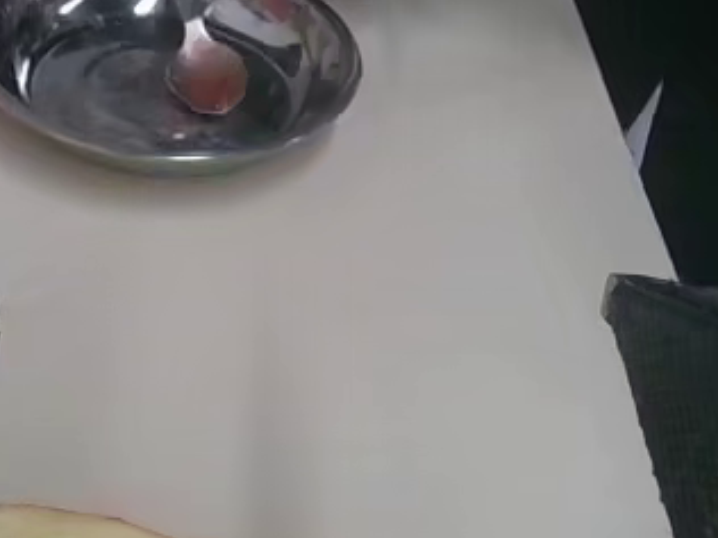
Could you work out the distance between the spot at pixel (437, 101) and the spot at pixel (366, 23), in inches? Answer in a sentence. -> The spot at pixel (366, 23) lies at a distance from the spot at pixel (437, 101) of about 2.3 inches.
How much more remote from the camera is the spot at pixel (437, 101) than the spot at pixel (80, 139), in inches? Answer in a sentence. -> The spot at pixel (437, 101) sits deeper in the scene than the spot at pixel (80, 139), by 3.5 inches.
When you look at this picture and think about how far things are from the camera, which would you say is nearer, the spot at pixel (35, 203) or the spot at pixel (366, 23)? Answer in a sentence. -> Between the spot at pixel (35, 203) and the spot at pixel (366, 23), the lens is nearest to the spot at pixel (35, 203).
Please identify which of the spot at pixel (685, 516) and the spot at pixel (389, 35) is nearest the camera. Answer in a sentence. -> Checking the spot at pixel (685, 516) against the spot at pixel (389, 35), the one with less depth is the spot at pixel (685, 516).
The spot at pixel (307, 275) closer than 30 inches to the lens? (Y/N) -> Y.
